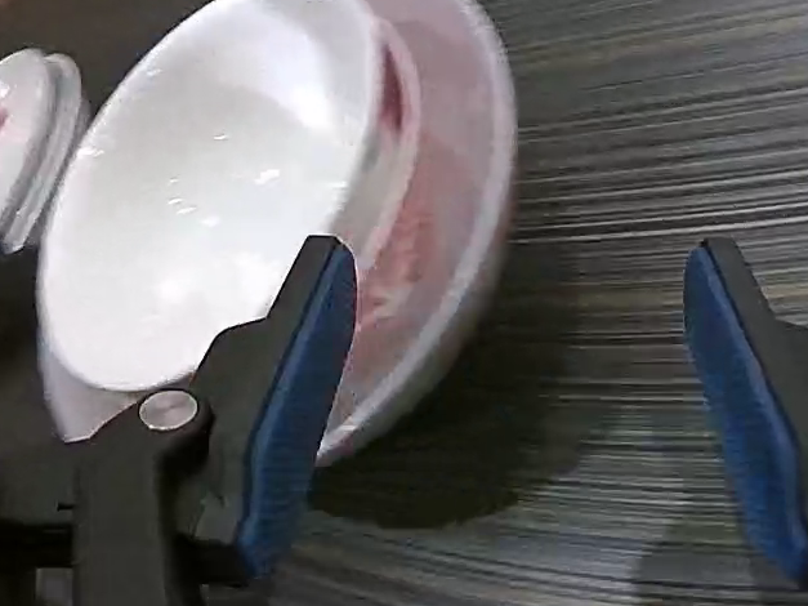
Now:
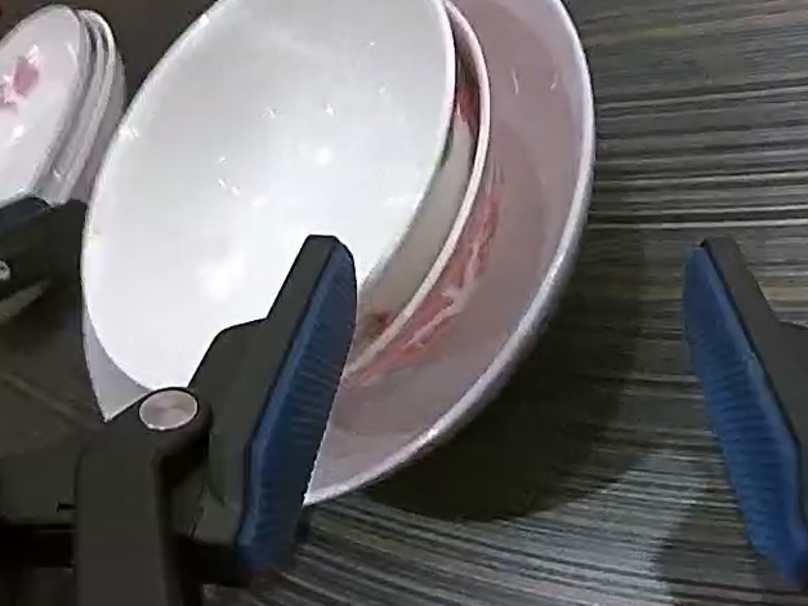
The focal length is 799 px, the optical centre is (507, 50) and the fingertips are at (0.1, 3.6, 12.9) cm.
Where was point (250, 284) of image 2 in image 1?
[206, 297]
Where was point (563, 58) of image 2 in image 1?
[486, 67]
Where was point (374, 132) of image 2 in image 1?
[312, 151]
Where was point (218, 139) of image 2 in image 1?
[169, 162]
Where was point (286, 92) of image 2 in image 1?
[232, 116]
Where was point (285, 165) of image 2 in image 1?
[230, 185]
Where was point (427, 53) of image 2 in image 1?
[361, 76]
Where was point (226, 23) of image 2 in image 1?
[175, 52]
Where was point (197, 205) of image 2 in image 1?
[151, 225]
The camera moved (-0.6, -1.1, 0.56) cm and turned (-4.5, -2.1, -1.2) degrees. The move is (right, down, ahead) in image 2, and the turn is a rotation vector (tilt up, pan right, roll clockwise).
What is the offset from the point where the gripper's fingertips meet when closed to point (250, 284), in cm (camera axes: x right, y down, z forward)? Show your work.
Match in image 1: (206, 297)
Lens distortion: too large to triangulate
Depth by eye ≈ 18.1 cm
Right of the camera ≈ -6.2 cm
Down from the camera ≈ 5.7 cm
Offset = (right, down, depth) − fingertips = (-6.2, 5.7, 18.1) − (0.1, 3.6, 12.9) = (-6.3, 2.1, 5.2) cm
Would closing now pinch that exact spot? no
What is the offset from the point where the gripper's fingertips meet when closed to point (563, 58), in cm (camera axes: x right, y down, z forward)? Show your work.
Match in image 1: (486, 67)
Lens distortion: small
Without the rotation = (486, 67) rotated by (4.5, 2.1, 1.2) degrees = (516, 4)
Shift in y = 4 − 58 = -54 px
Pixels from centre = 4 − 50 = -46 px
Depth = (focal length × move down − pixels from centre × move ahead) / shift = (799 × (-1.1) − (-46) × 0.56) / (-54) = (-878.9 − (-25.76)) / (-54) = -853.14 / (-54) = 15.8 cm
Right of the camera = (x − centre x) × depth / focal length = (563 − 507) × 15.8 / 799 = 1.1 cm
Down from the camera = (y − centre y) × depth / focal length = (58 − 50) × 15.8 / 799 = 0.2 cm
Offset = (right, down, depth) − fingertips = (1.1, 0.2, 15.8) − (0.1, 3.6, 12.9) = (1.0, -3.4, 2.9) cm
Would closing now pinch that exact spot? no
